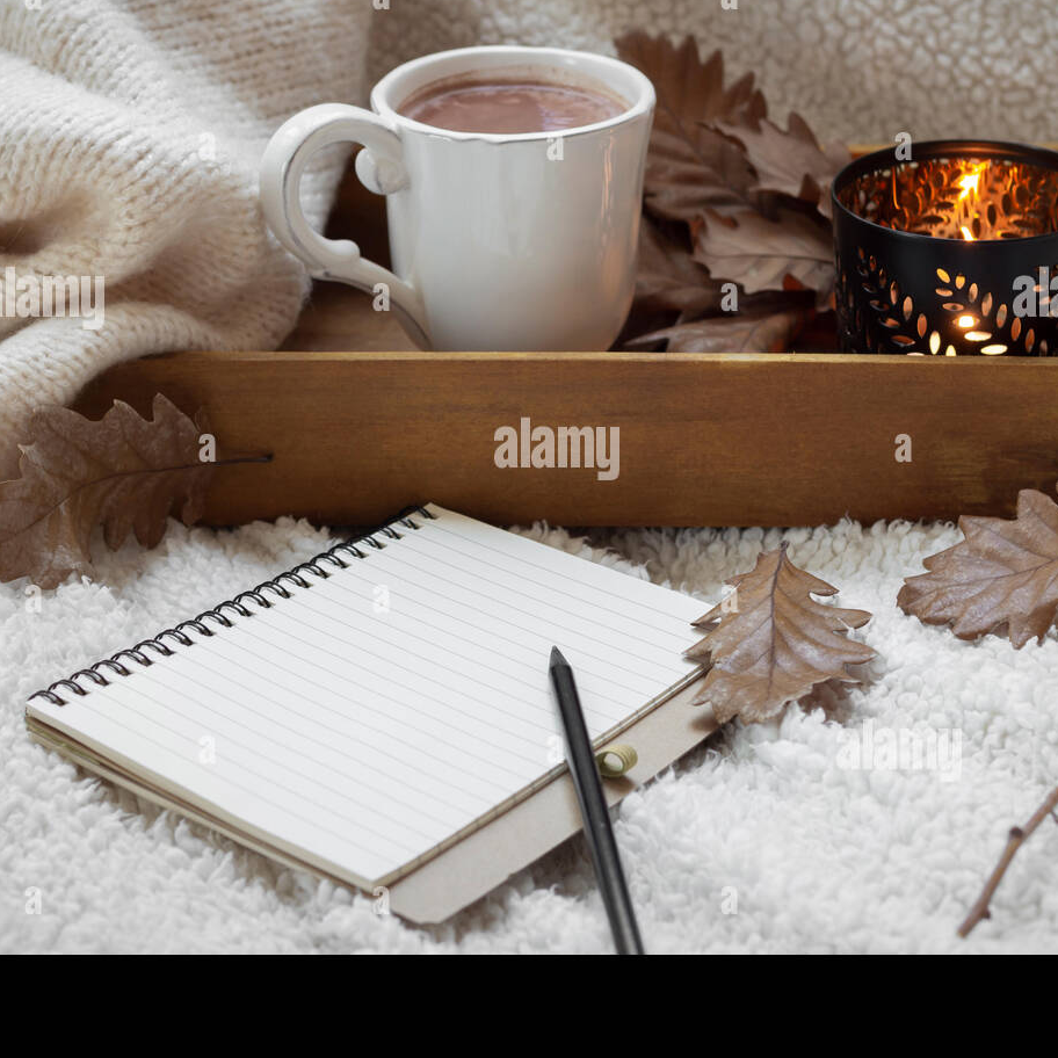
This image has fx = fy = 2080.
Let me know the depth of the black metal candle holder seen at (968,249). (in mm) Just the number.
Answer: 656
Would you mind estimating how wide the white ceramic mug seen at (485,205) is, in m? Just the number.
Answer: 0.101
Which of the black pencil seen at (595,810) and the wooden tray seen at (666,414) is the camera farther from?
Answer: wooden tray
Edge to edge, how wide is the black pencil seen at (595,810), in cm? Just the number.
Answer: 0.7
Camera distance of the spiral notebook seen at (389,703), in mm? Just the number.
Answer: 605
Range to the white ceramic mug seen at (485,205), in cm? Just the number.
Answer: 68.3
